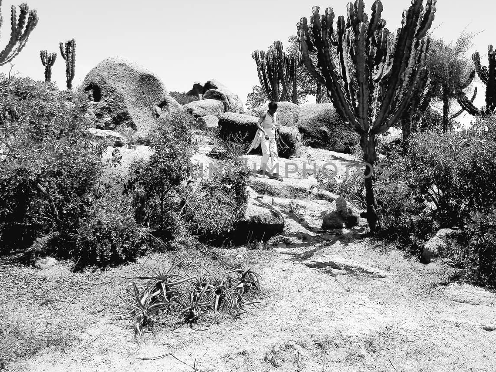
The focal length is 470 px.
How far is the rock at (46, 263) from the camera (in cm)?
621.9
